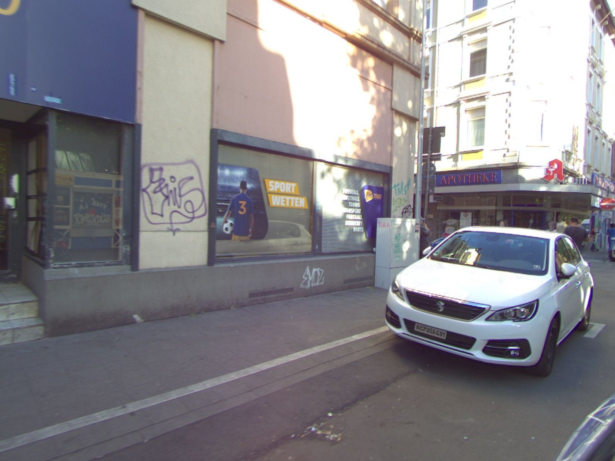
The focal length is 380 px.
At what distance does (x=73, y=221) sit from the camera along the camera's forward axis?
458 cm

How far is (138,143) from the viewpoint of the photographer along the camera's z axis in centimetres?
476

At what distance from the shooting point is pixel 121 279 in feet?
15.2

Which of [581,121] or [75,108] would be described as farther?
[581,121]

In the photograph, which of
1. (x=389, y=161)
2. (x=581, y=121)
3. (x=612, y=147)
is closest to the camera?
(x=389, y=161)

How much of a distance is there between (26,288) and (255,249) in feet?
10.3

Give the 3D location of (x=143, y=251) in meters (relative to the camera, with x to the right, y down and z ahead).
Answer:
(-2.14, 0.26, 4.93)

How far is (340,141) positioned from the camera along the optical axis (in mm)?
7571

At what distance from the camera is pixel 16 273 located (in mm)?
5048

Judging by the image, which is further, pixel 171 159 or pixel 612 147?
pixel 612 147

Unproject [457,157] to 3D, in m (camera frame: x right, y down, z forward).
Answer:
(8.10, -3.81, 21.11)

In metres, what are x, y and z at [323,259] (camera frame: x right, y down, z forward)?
(0.31, 0.52, 7.25)

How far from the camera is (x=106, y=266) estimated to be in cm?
458

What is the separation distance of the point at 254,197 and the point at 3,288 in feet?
11.6

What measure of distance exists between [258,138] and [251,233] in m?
1.47

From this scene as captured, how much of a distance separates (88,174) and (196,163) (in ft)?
4.53

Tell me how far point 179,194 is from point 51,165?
157cm

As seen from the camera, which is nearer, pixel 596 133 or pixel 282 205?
pixel 282 205

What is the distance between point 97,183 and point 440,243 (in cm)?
471

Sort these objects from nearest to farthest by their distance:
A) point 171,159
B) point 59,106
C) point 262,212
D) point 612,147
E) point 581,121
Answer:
point 59,106, point 171,159, point 262,212, point 581,121, point 612,147

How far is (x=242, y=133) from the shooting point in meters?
5.87

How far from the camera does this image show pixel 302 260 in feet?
22.5

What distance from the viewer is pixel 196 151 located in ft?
17.8
